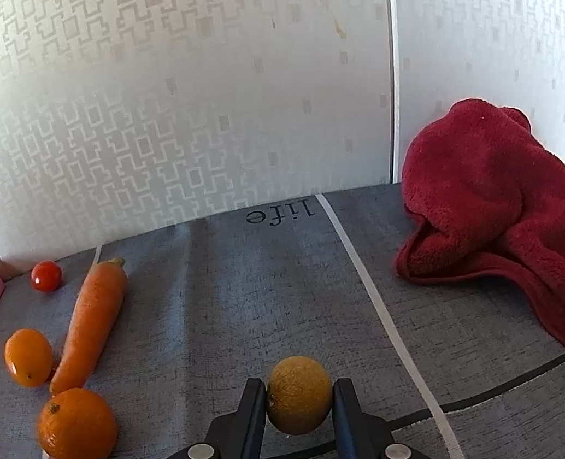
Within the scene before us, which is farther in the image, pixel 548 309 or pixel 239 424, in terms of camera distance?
pixel 548 309

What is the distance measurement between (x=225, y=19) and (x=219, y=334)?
0.205 meters

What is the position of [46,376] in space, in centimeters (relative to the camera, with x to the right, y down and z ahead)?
(-14.3, 7.8, 15.0)

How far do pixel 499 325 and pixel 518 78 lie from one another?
0.251 metres

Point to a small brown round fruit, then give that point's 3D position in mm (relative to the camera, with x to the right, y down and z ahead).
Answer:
(299,395), at (5, 54, 100)

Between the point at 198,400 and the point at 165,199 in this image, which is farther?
the point at 165,199

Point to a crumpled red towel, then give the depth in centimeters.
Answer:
(551,256), 14.3 centimeters

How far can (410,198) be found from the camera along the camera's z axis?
22.0 centimetres

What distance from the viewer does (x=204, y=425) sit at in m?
0.122

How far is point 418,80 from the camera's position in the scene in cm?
24.2

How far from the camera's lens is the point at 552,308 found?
0.445ft

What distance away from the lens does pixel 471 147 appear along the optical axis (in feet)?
0.634

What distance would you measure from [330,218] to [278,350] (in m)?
0.117

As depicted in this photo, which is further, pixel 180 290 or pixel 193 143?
pixel 193 143

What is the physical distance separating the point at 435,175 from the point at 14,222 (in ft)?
1.146

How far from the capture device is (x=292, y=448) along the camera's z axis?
0.112 metres

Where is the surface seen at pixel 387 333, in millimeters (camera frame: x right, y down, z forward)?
(52, 50, 154)

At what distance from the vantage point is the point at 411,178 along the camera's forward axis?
22.6 cm

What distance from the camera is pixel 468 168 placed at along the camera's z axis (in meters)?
0.195
